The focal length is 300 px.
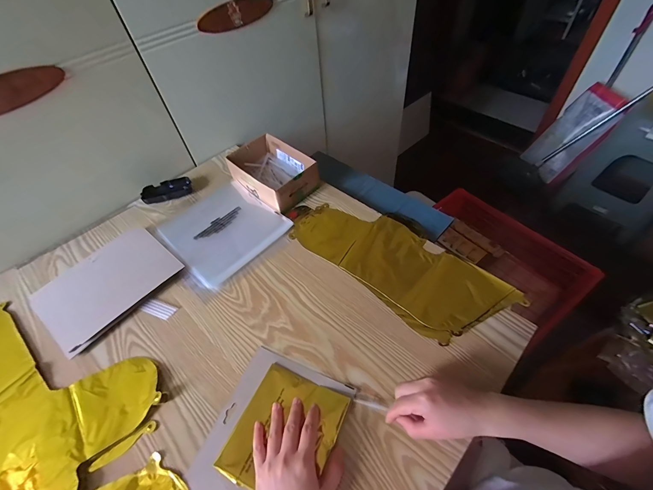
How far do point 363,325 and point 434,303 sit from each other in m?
0.12

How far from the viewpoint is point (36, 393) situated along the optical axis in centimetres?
45.9

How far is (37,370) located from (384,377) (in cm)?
54.9

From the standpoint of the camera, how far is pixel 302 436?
0.37m

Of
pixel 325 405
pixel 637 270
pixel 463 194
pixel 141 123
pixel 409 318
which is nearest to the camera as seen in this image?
pixel 325 405

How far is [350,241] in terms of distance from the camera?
0.60 meters

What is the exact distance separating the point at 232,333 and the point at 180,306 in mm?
118

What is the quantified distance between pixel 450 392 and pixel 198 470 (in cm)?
33.2

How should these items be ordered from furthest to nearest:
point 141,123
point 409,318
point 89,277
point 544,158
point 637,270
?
point 544,158, point 637,270, point 141,123, point 89,277, point 409,318

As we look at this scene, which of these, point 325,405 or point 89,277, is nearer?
point 325,405

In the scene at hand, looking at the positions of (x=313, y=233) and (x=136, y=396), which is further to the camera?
(x=313, y=233)

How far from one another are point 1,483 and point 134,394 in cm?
17.1

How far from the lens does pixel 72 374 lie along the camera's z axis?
0.48m

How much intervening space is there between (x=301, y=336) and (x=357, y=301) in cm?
11.1

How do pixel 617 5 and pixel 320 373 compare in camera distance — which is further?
pixel 617 5

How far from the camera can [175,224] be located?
25.40 inches

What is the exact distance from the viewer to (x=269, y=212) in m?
0.67

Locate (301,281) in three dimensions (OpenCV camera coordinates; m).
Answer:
(-0.046, 0.068, 0.555)

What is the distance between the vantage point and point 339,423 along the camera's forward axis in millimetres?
404

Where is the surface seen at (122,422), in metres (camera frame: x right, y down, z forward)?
(-0.289, 0.252, 0.429)

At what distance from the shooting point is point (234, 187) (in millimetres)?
742

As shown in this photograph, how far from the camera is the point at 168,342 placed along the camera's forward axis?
499mm

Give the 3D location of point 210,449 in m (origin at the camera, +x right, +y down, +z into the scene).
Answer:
(-0.153, 0.269, 0.399)
